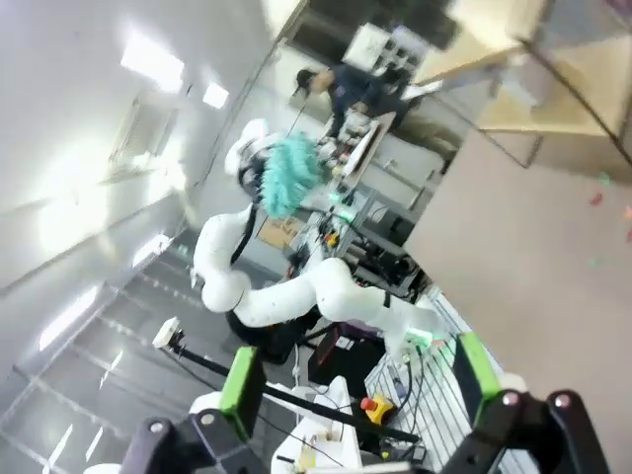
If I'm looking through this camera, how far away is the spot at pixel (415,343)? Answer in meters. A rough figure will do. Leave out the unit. 0.99
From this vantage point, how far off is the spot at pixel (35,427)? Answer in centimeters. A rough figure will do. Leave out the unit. 178
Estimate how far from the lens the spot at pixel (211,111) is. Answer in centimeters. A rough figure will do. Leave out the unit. 391
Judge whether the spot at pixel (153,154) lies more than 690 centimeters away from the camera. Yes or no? No.
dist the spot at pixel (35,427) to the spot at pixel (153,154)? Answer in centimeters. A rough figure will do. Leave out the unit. 256
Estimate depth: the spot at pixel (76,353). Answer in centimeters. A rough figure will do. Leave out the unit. 259
